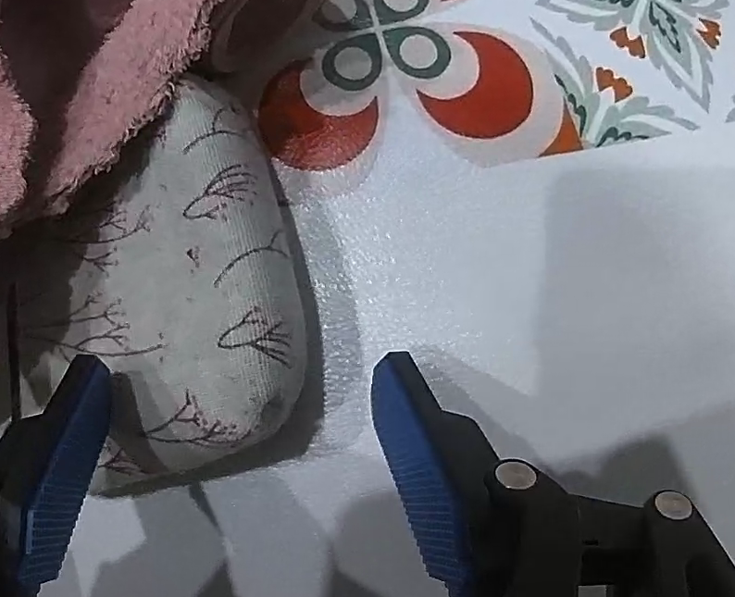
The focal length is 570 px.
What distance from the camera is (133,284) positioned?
11.9 centimetres

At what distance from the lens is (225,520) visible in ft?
0.413

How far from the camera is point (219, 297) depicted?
0.357ft

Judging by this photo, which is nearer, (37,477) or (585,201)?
(37,477)

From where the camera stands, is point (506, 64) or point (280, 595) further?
point (506, 64)

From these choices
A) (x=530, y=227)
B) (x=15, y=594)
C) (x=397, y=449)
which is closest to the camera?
(x=15, y=594)

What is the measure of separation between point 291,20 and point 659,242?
0.112m

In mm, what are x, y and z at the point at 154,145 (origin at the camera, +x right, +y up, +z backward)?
(-47, 33, -116)

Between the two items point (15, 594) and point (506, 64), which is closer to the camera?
point (15, 594)

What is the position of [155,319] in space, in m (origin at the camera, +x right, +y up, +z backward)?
(-0.045, -0.005, -0.115)

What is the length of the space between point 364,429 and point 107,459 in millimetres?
58

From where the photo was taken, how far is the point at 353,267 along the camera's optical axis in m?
0.136

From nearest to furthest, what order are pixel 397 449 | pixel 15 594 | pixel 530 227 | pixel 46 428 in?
pixel 15 594 < pixel 46 428 < pixel 397 449 < pixel 530 227

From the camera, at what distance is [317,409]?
13.0 cm

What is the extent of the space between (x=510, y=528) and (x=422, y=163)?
0.093 m

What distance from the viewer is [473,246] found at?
0.136 metres

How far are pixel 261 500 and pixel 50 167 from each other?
9.3 cm

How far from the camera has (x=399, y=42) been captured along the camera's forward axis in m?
0.148

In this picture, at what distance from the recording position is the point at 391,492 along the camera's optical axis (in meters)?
0.126

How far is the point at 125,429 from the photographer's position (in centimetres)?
11.4

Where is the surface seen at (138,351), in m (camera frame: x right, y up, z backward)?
(-0.049, -0.012, -0.116)

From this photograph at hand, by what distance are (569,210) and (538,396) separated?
0.045 meters

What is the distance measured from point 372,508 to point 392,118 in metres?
0.096
